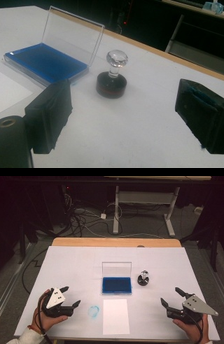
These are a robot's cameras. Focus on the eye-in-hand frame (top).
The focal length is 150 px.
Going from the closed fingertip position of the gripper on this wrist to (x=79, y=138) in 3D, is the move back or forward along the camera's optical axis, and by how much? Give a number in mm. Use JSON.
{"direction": "forward", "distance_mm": 79}

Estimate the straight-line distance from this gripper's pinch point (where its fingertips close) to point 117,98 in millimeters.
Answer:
152

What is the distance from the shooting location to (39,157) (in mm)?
164

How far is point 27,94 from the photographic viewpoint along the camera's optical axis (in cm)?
23.4

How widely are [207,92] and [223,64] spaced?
1.80 metres

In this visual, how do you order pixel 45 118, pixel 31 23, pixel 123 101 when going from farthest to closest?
pixel 31 23 > pixel 123 101 > pixel 45 118

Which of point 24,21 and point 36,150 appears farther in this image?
point 24,21

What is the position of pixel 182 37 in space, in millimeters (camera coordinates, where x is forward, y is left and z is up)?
(1595, -747, 490)

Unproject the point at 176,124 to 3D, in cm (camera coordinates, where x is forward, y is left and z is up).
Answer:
(24.2, -10.2, -6.4)

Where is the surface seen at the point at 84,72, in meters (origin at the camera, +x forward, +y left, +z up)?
(0.295, 0.053, 0.022)

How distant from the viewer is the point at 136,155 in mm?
188

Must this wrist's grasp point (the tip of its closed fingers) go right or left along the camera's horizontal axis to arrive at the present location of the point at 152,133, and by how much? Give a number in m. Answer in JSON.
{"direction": "right", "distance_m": 0.049}

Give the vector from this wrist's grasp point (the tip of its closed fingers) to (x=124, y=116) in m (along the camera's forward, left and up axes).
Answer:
(0.122, -0.010, -0.044)

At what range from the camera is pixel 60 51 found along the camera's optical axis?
0.33 meters

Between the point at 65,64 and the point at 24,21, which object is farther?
the point at 24,21

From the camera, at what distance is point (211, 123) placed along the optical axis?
7.0cm

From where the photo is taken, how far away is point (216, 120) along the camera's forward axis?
6.8 centimetres

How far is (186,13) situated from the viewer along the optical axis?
104.7cm

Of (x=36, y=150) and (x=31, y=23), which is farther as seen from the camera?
(x=31, y=23)

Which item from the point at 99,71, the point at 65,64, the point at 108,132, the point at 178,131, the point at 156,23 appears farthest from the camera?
the point at 156,23

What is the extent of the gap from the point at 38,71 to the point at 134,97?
174mm

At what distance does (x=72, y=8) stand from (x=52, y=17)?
126.9cm

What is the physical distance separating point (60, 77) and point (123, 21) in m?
1.97

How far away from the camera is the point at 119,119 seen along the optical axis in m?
0.23

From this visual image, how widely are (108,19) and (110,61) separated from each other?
155.8cm

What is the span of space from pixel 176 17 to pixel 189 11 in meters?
0.56

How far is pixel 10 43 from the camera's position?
1.135 ft
